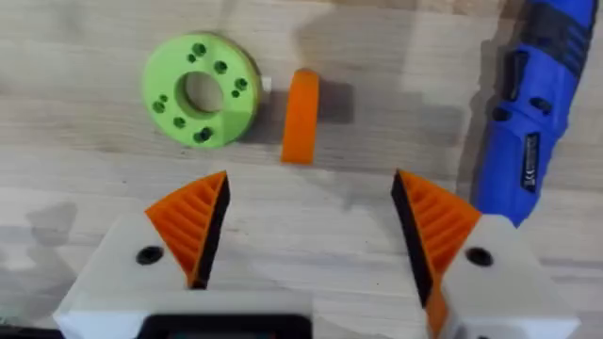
Operator: Between the spot at pixel (289,243) and the spot at pixel (130,65), how far is it? Give it in inches. Digits only.
Robot: 8.4
Operator: How far away does the spot at pixel (289,243) sit from the point where this was shot? Give it in inches. Digits only.
Robot: 13.6
Operator: Which is closest to the camera between the spot at pixel (130,65) and the spot at pixel (302,98)?
Robot: spot at pixel (302,98)
